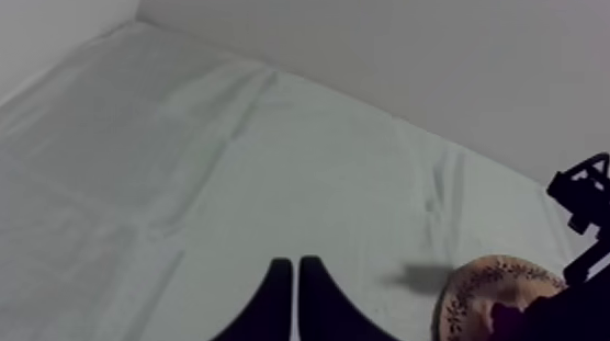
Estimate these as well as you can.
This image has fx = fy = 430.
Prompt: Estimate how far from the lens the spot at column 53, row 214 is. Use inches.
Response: 13.0

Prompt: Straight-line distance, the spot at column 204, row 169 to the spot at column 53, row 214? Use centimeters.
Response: 16.9

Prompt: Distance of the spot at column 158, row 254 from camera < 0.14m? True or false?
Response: false

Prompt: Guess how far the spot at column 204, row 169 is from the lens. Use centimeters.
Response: 44.5

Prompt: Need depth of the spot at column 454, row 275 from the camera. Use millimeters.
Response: 438

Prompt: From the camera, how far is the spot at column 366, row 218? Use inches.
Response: 18.6

